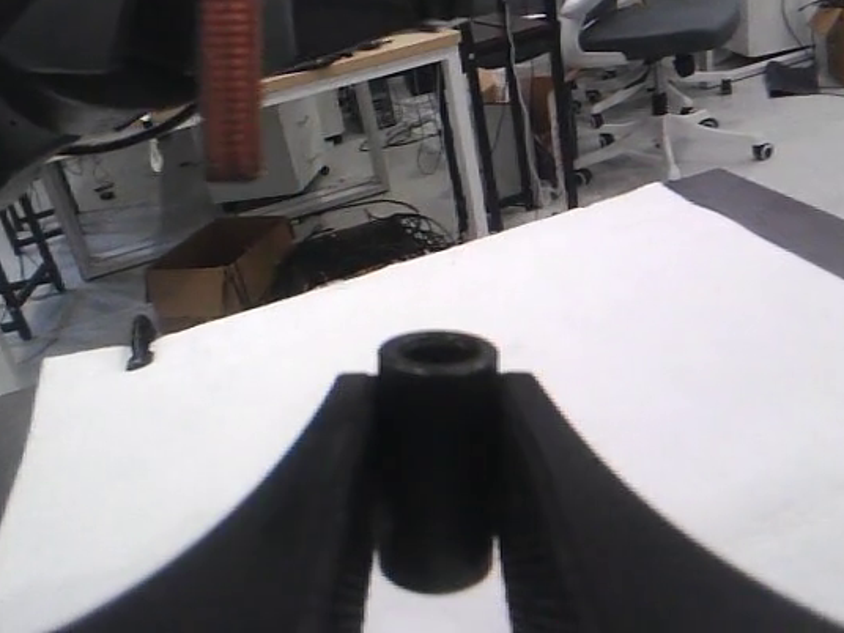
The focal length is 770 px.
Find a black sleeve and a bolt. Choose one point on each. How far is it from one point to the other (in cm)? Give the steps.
Black sleeve: pixel (436, 460), depth ≈ 10.6 cm
Bolt: pixel (140, 339), depth ≈ 67.0 cm
Difference across the image ≈ 26.5 cm
Depth difference = 67.0 - 10.6 = 56.4 cm
Straight-line distance = √(difference across the image² + depth difference²) = √(26.5² + 56.4²) = 62.3 cm
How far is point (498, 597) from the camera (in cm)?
37.2
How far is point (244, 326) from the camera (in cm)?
67.2
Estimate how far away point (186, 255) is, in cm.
212.7
